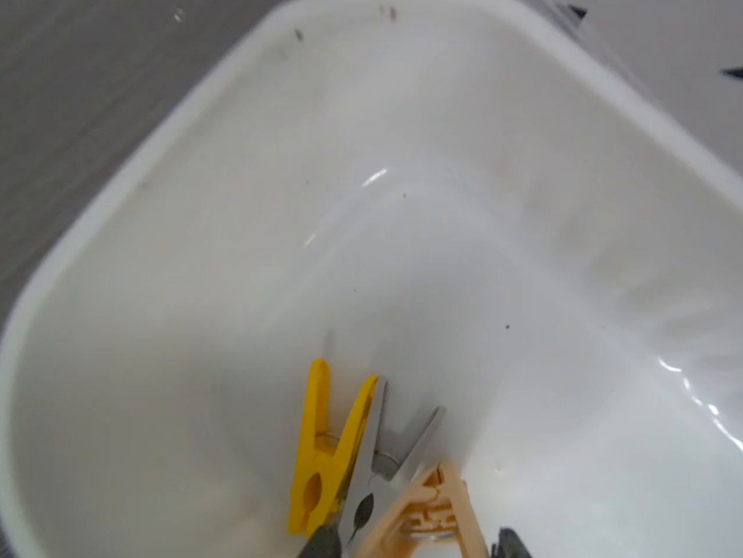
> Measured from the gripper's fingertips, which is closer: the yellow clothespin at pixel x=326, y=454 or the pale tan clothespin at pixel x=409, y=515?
pale tan clothespin
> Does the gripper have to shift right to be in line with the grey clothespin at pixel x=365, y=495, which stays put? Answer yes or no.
no
